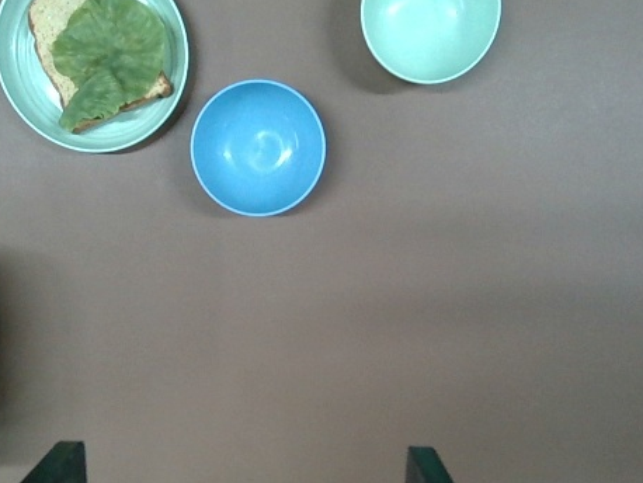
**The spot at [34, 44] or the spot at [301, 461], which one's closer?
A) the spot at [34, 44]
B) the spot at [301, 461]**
A)

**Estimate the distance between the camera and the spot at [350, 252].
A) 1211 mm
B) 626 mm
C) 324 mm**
B)

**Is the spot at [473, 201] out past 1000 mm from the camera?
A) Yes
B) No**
B)

